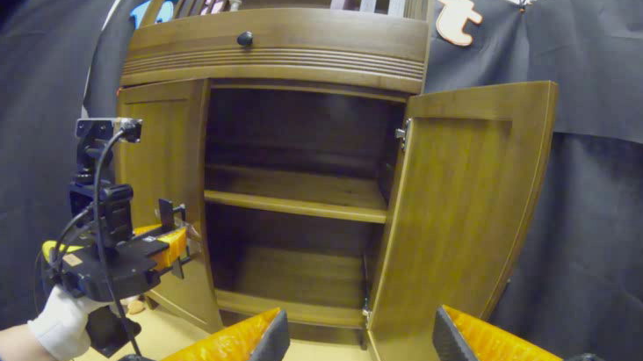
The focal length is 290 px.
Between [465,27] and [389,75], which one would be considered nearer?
[389,75]

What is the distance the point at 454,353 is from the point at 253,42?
486mm

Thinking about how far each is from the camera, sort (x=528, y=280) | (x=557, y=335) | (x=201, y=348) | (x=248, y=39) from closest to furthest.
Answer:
(x=201, y=348) < (x=248, y=39) < (x=557, y=335) < (x=528, y=280)

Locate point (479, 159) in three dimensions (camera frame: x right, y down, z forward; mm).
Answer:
(130, -23, 208)

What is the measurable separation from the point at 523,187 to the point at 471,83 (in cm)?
96.6

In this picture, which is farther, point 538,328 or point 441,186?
point 538,328

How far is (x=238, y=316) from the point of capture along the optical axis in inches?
24.02

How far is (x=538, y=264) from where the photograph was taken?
71.8 centimetres

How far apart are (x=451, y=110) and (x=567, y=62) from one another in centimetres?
85.7

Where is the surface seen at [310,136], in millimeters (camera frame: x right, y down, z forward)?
(-32, -140, 779)

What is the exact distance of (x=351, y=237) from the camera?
85.4cm

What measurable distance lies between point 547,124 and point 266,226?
827 millimetres

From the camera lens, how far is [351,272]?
2.474ft

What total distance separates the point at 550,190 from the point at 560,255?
0.258m

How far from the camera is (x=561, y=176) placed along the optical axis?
0.663 m

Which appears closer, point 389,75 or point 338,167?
point 389,75

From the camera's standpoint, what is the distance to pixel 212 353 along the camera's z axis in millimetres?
90

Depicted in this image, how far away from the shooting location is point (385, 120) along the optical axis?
75.9 cm

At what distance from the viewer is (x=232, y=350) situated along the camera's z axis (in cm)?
9.5

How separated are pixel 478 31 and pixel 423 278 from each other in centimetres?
112.6

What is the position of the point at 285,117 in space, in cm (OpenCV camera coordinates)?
(-10.3, -20.2, 77.3)

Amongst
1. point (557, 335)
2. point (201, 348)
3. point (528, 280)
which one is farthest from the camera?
point (528, 280)

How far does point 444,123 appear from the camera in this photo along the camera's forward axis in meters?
0.280
